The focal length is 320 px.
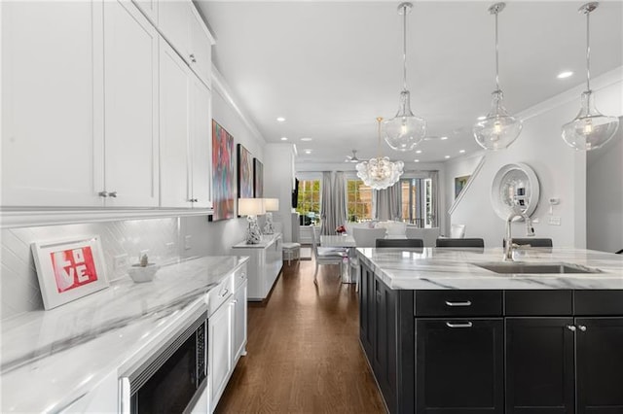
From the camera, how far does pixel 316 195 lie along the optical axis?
1084 centimetres

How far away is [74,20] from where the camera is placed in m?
1.16

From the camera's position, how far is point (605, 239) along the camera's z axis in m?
4.31

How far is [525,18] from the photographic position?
8.28 ft

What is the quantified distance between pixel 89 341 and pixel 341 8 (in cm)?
255

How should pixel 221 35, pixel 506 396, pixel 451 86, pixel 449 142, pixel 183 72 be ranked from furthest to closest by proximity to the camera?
pixel 449 142
pixel 451 86
pixel 221 35
pixel 183 72
pixel 506 396

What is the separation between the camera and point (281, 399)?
2.25 metres

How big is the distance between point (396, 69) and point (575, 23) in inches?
59.0

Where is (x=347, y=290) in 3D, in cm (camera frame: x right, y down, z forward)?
(58, 135, 512)

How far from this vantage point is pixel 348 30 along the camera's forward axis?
2668mm

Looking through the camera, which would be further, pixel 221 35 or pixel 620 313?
pixel 221 35

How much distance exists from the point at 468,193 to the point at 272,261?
4469mm

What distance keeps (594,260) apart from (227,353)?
9.18ft

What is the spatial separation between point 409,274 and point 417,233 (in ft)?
11.7

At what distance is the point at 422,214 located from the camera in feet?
35.5

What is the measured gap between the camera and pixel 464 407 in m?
1.79

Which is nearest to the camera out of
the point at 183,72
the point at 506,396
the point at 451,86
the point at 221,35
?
the point at 506,396

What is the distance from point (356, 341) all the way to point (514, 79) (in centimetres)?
352

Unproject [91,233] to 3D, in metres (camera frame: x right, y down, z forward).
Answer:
(-1.16, 0.14, 1.66)

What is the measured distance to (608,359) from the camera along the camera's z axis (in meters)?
1.79

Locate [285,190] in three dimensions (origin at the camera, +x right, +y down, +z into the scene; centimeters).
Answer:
(-60, -37, 735)

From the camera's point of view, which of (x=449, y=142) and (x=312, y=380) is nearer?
(x=312, y=380)

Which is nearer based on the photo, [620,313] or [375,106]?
[620,313]
